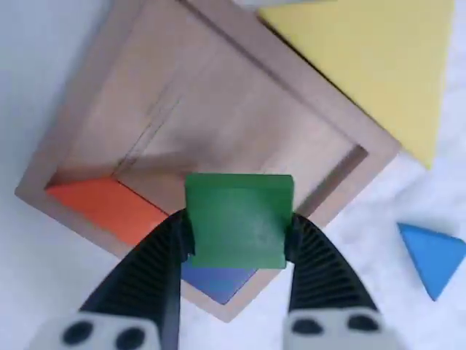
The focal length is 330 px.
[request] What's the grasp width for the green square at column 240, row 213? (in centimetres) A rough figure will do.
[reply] roughly 4 centimetres
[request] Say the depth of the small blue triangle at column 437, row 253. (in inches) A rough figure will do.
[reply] roughly 6 inches
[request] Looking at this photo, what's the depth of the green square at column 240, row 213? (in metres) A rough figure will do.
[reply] roughly 0.12 metres
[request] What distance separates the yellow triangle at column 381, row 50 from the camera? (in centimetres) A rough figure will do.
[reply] roughly 12 centimetres
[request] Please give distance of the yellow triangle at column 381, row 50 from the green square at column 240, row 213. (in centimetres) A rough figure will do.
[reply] roughly 8 centimetres
